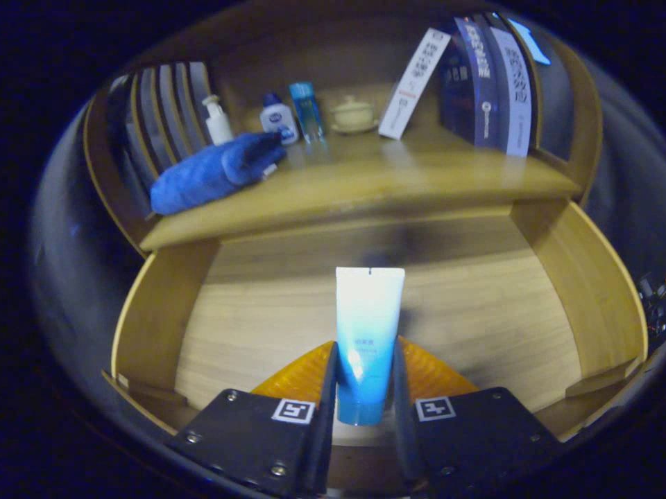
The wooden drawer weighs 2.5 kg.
1. From where this photo was taken, how far away is the saucer at (354,129), in inches?
13.1
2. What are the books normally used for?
Reading
3. what depth is the white pump bottle at (218,119) at
I need it in inches.
12.4
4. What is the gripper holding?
A white and blue tube
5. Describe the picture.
A gripper holds a white and blue tube over an open wooden drawer, below a shelf with books, bottles, a small lidded cup and a rolled blue cloth.
6. How far is the surface at (553,186) from me, looking through this camera, in inches?
5.8
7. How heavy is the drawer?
The drawer weighs 2.5 kg.
8. In this picture, how far from the camera is the small white-and-blue bottle at (278,118), in inches?
13.8
